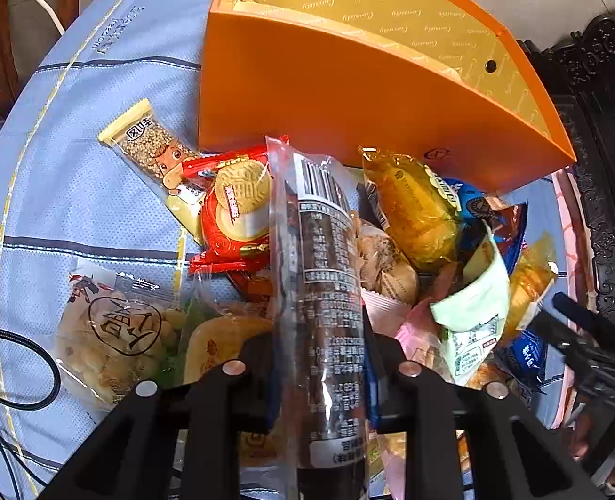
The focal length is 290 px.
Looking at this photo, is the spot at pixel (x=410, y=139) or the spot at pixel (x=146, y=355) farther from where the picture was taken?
the spot at pixel (x=410, y=139)
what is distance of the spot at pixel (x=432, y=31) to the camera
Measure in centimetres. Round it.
27 cm
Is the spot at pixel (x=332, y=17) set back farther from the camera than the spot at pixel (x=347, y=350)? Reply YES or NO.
YES
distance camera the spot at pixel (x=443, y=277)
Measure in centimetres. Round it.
17 cm
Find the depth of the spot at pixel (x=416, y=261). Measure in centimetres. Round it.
18 cm
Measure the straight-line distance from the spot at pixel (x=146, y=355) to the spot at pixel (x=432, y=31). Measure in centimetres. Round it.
43 cm
